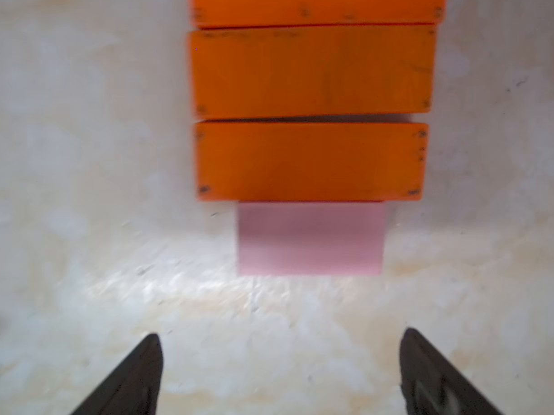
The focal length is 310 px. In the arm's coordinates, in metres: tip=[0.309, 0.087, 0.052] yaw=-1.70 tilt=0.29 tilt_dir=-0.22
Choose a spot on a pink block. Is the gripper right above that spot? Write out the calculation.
Pink block: at (312, 238)
Where the gripper would land: (271, 281)
Offset right in the picture ≈ 0.016 m
Offset up in the picture ≈ 0.023 m
Picture right, in the arm's axes = (cos(yaw), sin(yaw)) = (cos(-1.70), sin(-1.70)) = (-0.129, -0.992)
Picture up, in the arm's axes = (-sin(yaw), cos(yaw)) = (0.992, -0.129)
Move = offset right × picture right + offset up × picture up = 0.016 × (-0.129, -0.992) + 0.023 × (0.992, -0.129) = (0.021, -0.019) m
Target = tip + move = (0.309, 0.087) + (0.021, -0.019) = (0.330, 0.068) m
Length of the move = √(0.021² + (-0.019)²) = 0.028 m
Lined up (within 0.02 m)? 0.028 ≥ 0.02, so no
